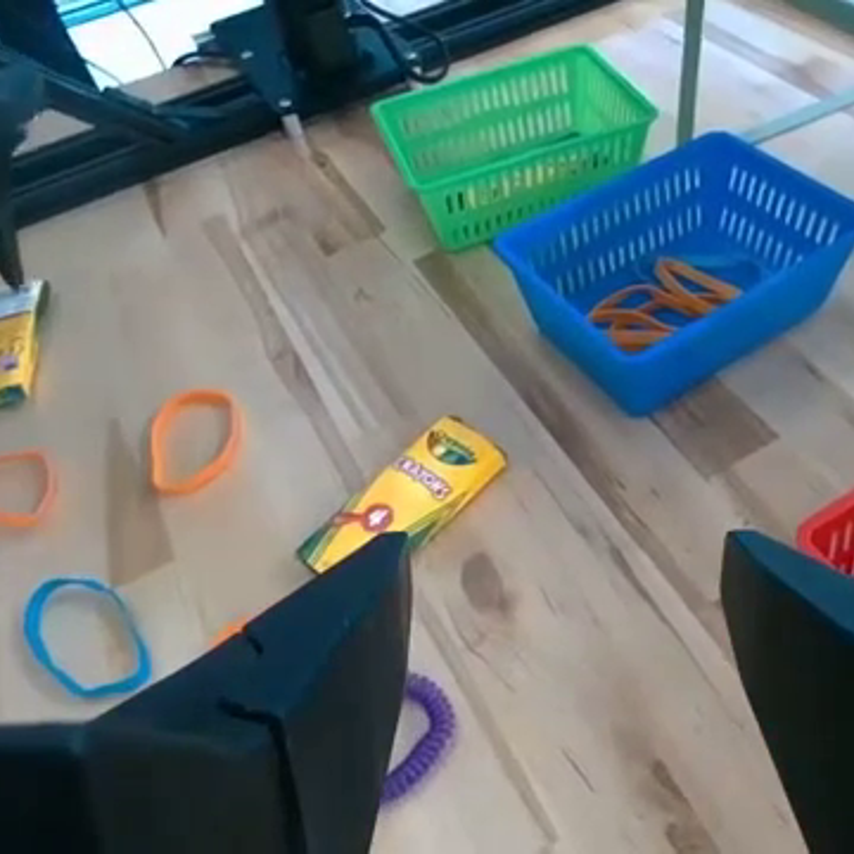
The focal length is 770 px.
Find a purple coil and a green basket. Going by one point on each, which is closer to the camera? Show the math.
Purple coil: pixel (423, 691), depth: about 29.7 cm
Green basket: pixel (506, 138), depth: about 53.2 cm
Comparison: 29.7 < 53.2
Closer to the camera: purple coil
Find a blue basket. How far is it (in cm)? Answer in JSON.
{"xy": [712, 205], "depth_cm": 44.1}
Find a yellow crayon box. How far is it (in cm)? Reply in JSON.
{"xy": [442, 470], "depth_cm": 35.4}
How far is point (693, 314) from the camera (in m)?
0.408
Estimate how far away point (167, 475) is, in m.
0.390
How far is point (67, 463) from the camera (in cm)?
40.5
